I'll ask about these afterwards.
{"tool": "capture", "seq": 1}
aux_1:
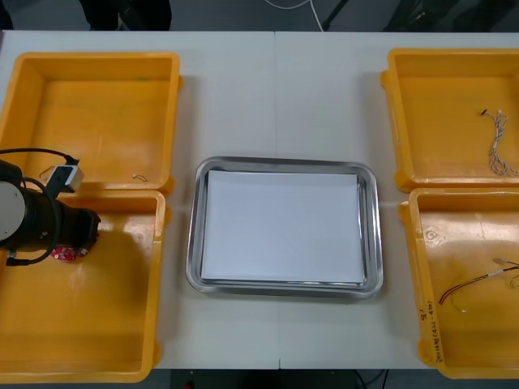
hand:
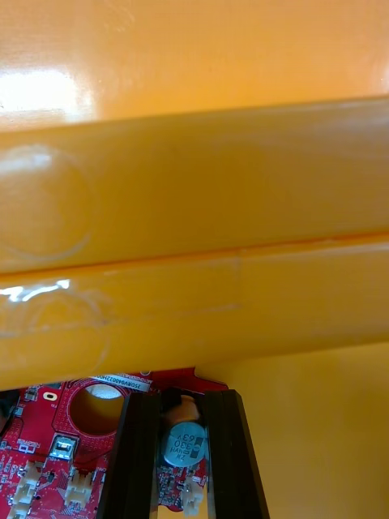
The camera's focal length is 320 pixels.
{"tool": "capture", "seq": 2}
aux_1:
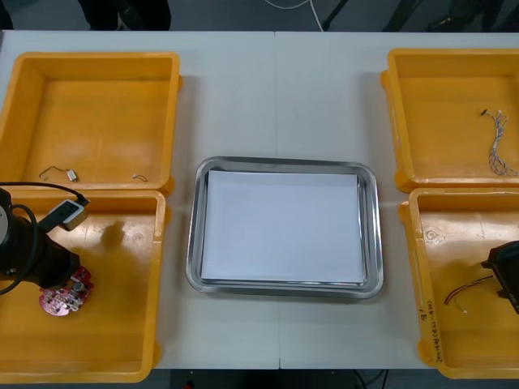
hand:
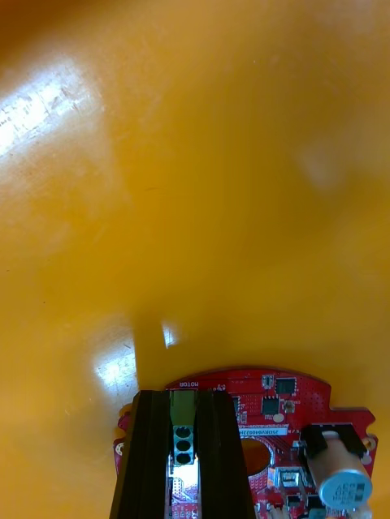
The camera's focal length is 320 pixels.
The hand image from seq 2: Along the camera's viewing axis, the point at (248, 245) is 8.6 cm out.
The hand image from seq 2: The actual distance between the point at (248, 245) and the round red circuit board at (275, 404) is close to 5.9 cm.
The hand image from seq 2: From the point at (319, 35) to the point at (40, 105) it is 6.1 cm.
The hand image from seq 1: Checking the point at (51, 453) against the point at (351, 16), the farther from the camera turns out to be the point at (51, 453).
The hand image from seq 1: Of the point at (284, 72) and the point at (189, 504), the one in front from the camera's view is the point at (284, 72).
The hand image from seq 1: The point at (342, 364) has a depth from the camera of 11.7 cm.
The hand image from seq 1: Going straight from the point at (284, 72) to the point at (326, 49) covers 1.3 cm.
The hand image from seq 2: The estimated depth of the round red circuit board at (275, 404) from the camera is 10.7 cm.
